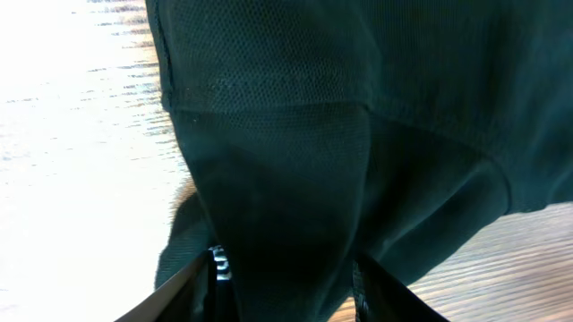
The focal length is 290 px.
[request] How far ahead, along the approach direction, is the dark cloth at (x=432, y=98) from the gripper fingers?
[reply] Around 3.9 cm.
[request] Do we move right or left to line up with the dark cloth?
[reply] Right.
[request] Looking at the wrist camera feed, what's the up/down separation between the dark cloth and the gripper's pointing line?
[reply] 4.5 cm up.
